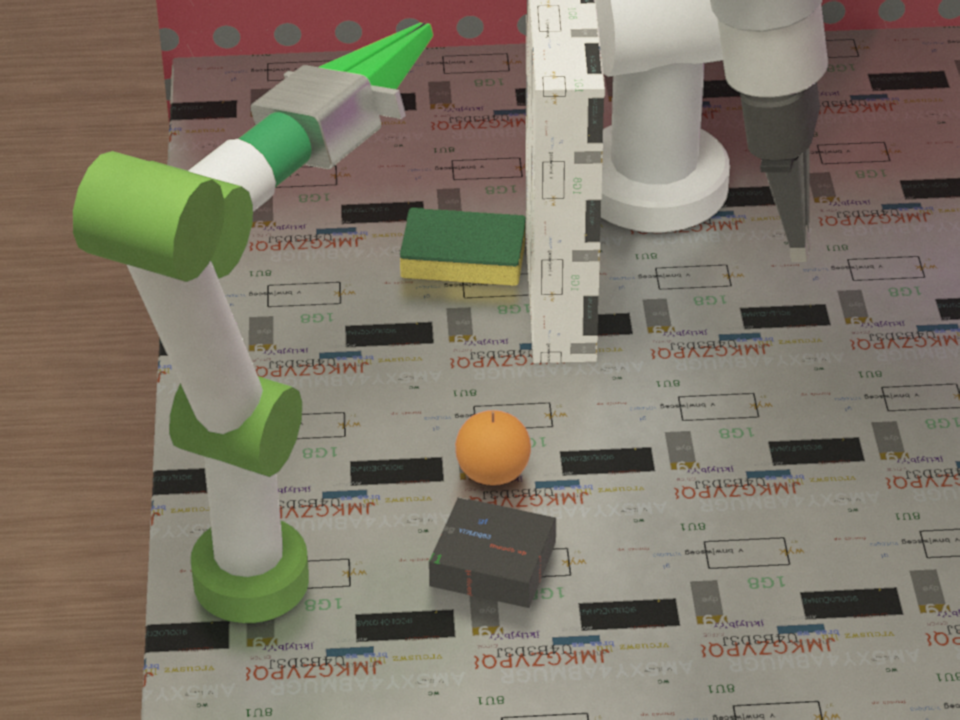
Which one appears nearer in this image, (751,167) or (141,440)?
(751,167)

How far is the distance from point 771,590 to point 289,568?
1.217ft

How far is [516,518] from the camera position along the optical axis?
2.05m

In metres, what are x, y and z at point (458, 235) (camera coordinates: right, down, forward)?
(-0.019, -0.110, 2.318)

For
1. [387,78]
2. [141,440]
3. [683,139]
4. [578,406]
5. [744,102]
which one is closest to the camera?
[744,102]

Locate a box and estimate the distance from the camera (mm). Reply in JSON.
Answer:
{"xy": [563, 177], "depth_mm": 2101}

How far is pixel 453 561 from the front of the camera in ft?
6.60

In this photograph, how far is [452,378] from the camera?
2.22 meters

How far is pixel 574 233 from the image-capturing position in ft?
7.02

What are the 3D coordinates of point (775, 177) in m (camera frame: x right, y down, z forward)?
(0.216, -0.133, 1.919)

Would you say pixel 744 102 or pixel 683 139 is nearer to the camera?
pixel 744 102

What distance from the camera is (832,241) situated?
2.35 metres

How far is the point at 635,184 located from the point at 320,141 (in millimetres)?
490

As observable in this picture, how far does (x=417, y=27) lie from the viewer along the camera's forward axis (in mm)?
2056

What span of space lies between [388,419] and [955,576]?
1.577ft

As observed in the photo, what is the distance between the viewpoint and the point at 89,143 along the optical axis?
12.911 feet

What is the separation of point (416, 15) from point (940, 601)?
86.1cm

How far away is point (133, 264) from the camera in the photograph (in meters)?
1.70
